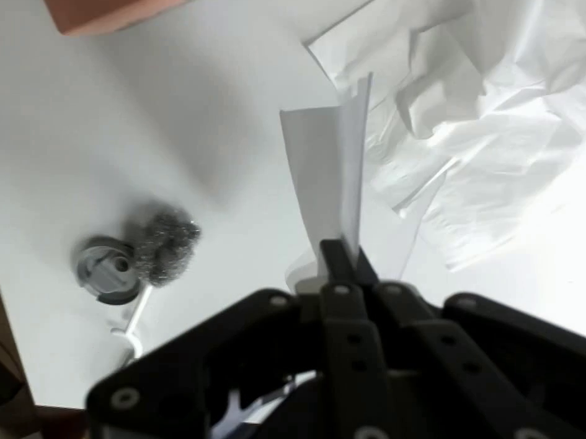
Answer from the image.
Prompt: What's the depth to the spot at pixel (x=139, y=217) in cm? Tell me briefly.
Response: That's 51.9 cm.

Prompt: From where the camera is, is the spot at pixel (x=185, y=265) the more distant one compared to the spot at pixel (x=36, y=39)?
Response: yep

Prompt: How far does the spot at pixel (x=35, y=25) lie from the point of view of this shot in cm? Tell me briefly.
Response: Roughly 43.9 cm.

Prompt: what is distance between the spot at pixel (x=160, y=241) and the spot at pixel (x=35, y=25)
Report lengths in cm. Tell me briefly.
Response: My estimate is 25.4 cm.

